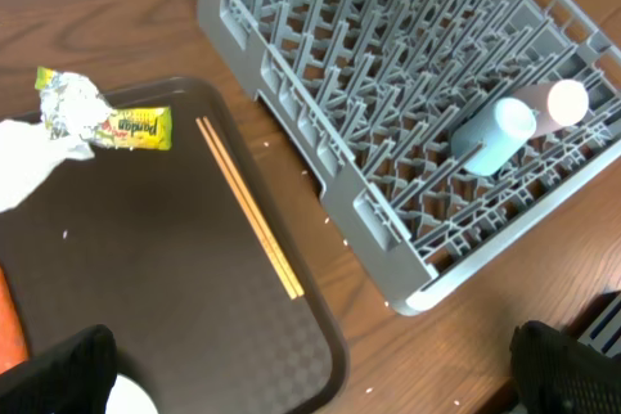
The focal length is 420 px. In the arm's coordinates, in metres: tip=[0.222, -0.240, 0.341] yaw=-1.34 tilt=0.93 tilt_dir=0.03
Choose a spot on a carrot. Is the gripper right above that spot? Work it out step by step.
Carrot: at (8, 355)
Where the gripper would land: (218, 385)
Error right in the image ≈ -0.174 m
Error up in the image ≈ 0.018 m
Image right, in the arm's axes = (cos(yaw), sin(yaw)) = (cos(-1.34), sin(-1.34)) = (0.229, -0.973)
Image up, in the arm's axes = (-sin(yaw), cos(yaw)) = (0.973, 0.229)
Move = error right × image right + error up × image up = -0.174 × (0.229, -0.973) + 0.018 × (0.973, 0.229) = (-0.022, 0.173) m
New position = tip + move = (0.222, -0.240) + (-0.022, 0.173) = (0.200, -0.067) m
Length of the move = √((-0.022)² + 0.173²) = 0.174 m
Lined up (within 0.02 m)? 0.174 ≥ 0.02, so no
